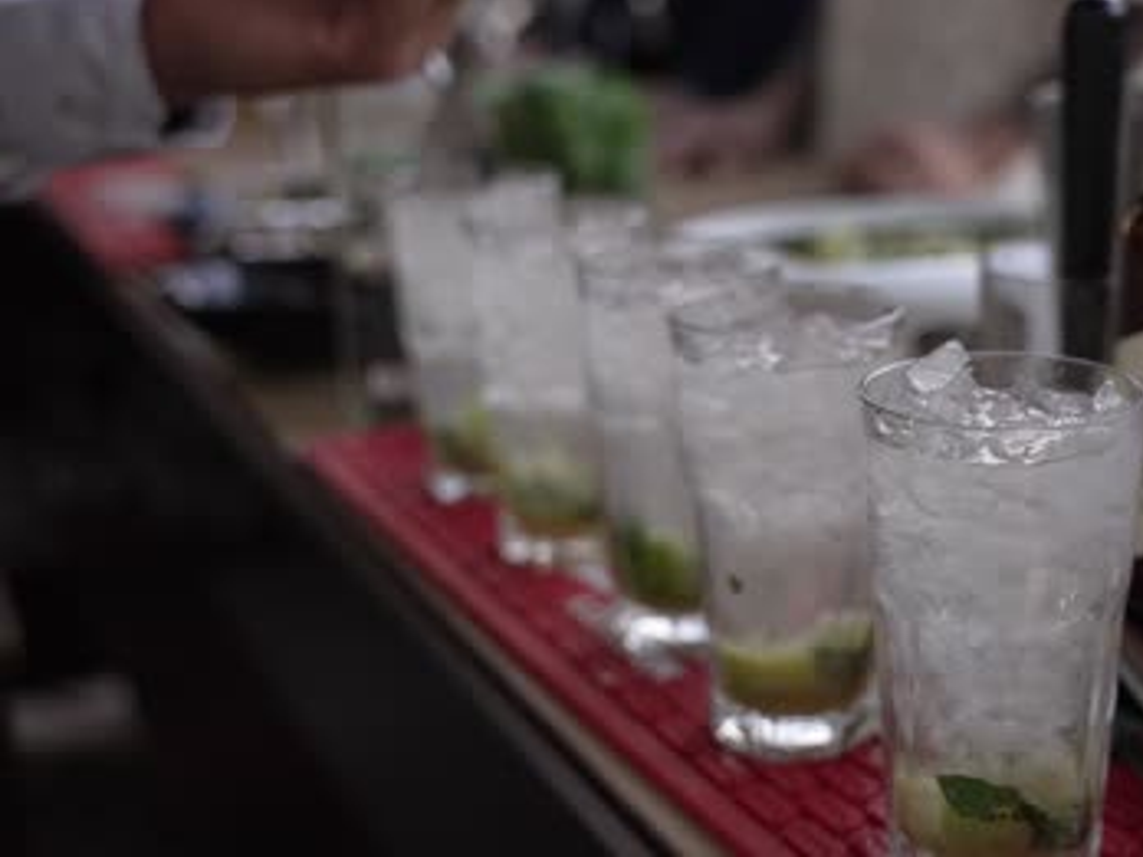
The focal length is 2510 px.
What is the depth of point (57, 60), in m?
1.025
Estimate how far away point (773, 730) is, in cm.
81.2
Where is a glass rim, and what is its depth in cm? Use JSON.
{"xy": [1009, 428], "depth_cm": 69.2}
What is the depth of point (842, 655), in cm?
81.1
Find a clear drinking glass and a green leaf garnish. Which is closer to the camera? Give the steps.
Clear drinking glass: at (783, 513), depth ≈ 80.7 cm
Green leaf garnish: at (1009, 809), depth ≈ 71.4 cm
Compare the depths: 71.4 < 80.7
Closer: green leaf garnish
